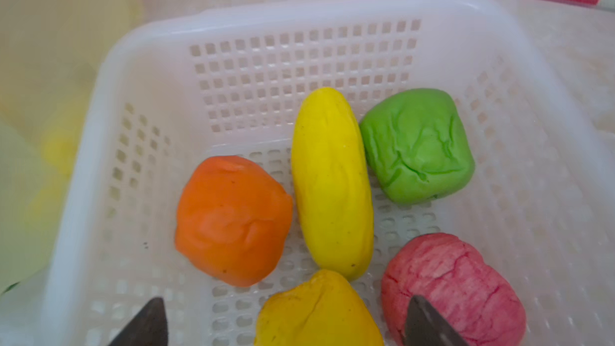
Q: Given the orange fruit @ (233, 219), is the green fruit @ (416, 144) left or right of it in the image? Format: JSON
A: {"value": "right"}
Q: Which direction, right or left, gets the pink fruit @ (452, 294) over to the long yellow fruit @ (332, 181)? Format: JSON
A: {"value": "left"}
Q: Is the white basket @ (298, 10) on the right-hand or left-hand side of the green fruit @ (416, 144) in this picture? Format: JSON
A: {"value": "left"}
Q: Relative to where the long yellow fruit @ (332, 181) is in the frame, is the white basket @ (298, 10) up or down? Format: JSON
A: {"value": "up"}
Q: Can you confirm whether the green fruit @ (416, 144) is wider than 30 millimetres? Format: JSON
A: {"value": true}
